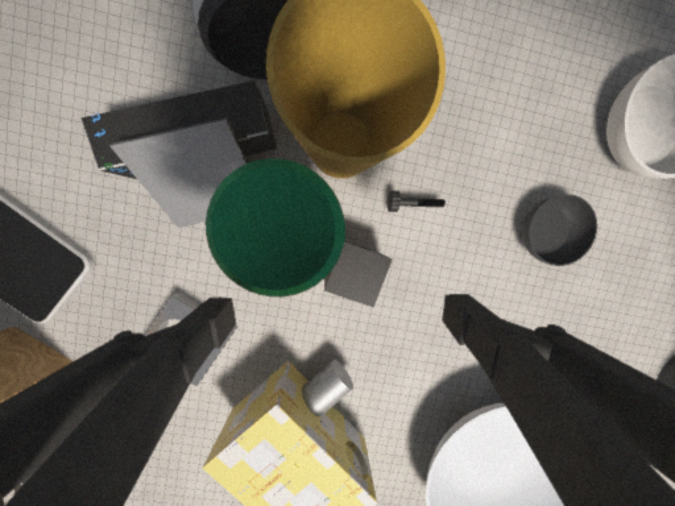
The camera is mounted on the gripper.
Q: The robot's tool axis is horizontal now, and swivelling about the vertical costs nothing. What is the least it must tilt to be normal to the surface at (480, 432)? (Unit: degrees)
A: 90
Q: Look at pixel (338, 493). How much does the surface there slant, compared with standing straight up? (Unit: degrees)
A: 90
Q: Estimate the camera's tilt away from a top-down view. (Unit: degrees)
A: 7
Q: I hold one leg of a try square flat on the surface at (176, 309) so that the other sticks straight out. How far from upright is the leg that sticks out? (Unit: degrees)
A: 1
